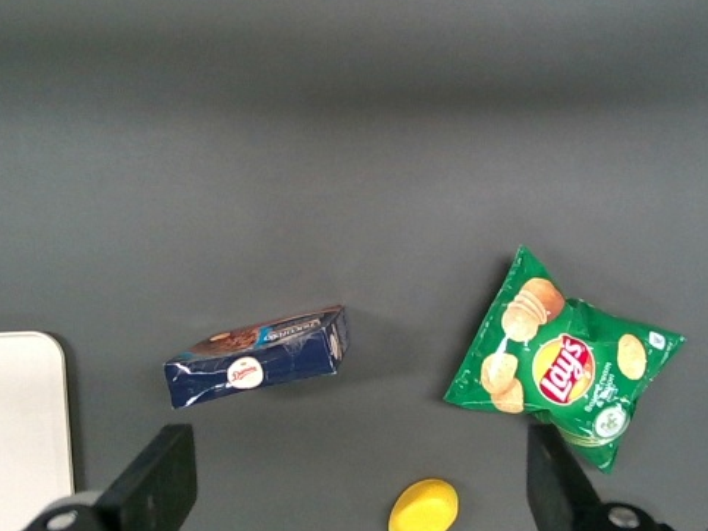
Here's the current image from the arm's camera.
How far is the point at (x=635, y=412) from where the picture was taken (centimetres)? Round it. Just the number.
62
How far does the camera sit from the point at (x=178, y=169) (centimetres)? Round it. Just the number.
62
How far back from the lens is the point at (x=119, y=383) (centimetres)? Round it. Just the number.
65
